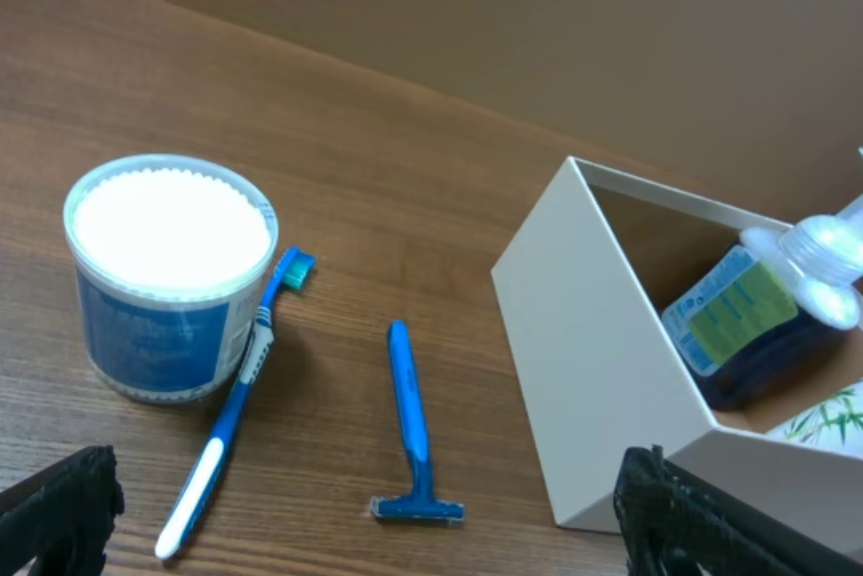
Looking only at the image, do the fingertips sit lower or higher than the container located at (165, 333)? The fingertips are lower in the image.
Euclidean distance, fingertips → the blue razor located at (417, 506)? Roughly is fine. I estimate 15 cm.
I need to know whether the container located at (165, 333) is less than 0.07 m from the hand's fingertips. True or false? false
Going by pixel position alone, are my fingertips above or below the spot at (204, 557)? In the 2D image, the fingertips are above the spot at (204, 557).
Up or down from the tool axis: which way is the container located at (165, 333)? Move down.
